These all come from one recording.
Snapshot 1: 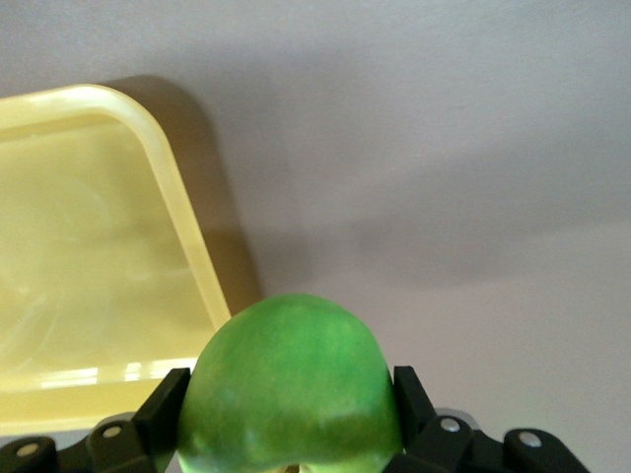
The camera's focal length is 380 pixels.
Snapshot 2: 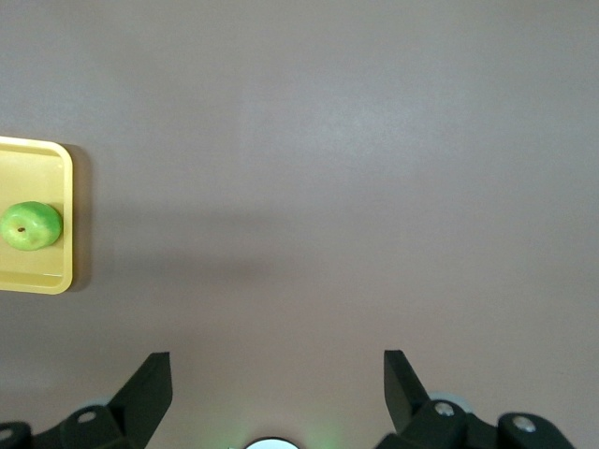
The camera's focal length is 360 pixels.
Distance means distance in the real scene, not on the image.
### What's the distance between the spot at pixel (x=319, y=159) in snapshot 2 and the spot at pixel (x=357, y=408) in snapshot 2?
19.2in

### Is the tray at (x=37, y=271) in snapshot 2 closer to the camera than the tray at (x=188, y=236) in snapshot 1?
no

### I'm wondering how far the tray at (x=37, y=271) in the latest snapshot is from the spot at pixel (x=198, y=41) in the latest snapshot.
19.7in

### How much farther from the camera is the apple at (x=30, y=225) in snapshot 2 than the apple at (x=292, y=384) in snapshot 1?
18.0in

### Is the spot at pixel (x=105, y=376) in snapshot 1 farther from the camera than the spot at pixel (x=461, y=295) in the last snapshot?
no

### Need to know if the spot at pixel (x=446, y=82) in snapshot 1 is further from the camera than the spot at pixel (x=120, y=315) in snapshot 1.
no

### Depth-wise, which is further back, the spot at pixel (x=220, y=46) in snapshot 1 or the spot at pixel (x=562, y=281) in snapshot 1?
the spot at pixel (x=562, y=281) in snapshot 1

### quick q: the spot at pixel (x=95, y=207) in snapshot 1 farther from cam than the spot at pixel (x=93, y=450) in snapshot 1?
yes

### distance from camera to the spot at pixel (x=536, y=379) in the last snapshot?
27.6in

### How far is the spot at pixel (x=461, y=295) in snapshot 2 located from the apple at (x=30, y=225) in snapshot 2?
29.5in

